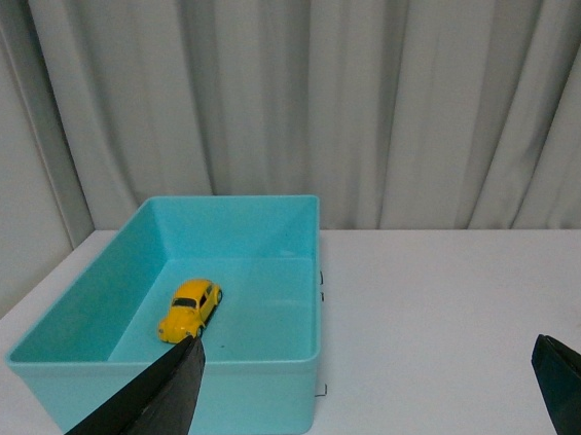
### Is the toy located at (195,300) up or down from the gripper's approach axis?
down

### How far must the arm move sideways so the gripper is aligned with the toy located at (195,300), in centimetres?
15.2 centimetres to the left

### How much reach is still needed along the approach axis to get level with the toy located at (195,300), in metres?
0.293 metres

